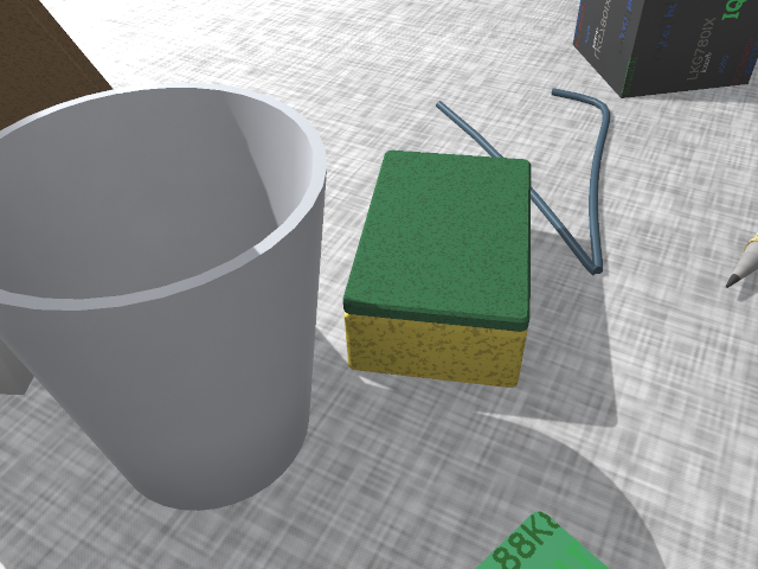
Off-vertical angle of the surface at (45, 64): 34 degrees
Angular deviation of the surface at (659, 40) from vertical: 0 degrees
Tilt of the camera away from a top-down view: 47 degrees
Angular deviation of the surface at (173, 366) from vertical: 8 degrees
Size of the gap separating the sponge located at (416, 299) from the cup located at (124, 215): 13 millimetres
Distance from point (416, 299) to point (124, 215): 92 millimetres
